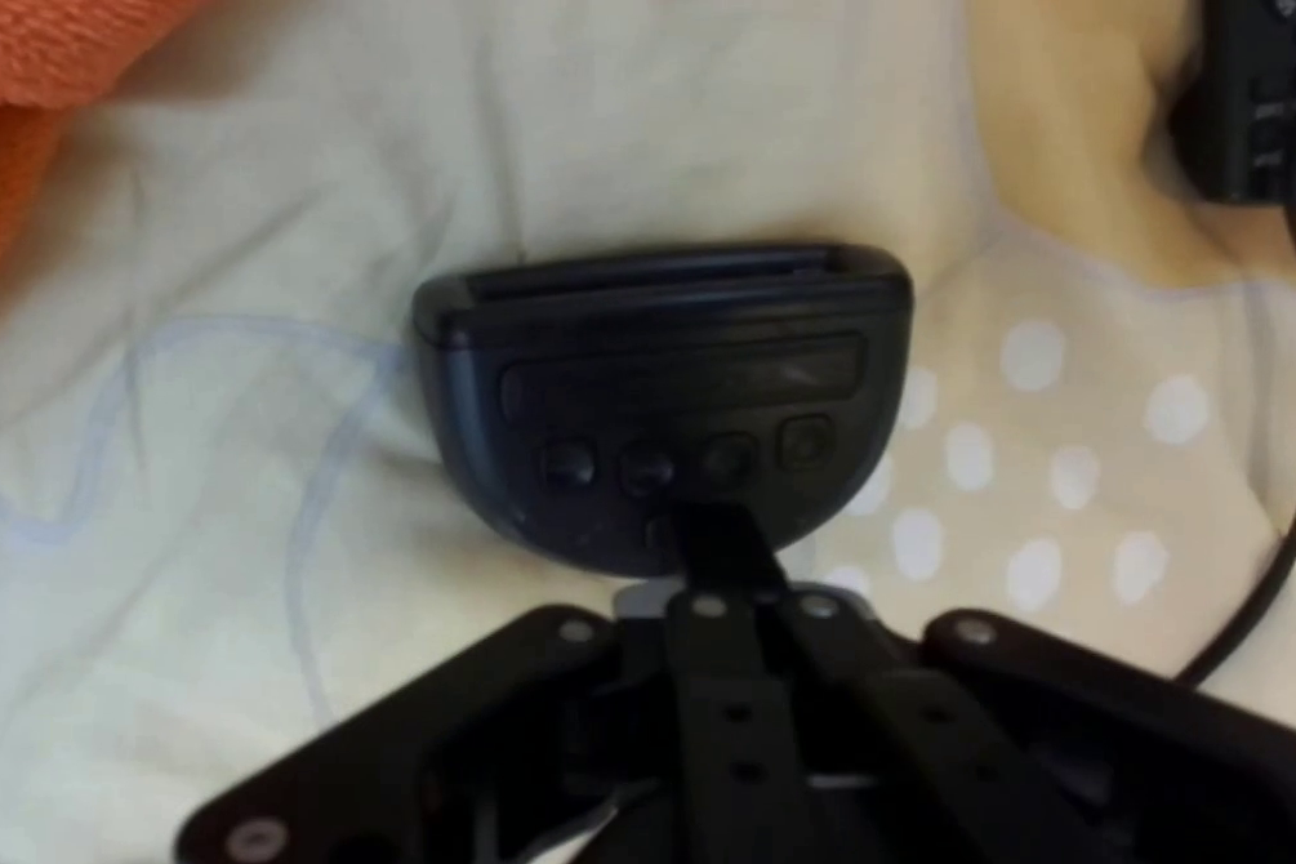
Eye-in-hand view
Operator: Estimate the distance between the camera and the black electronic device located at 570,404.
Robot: 17.8 cm
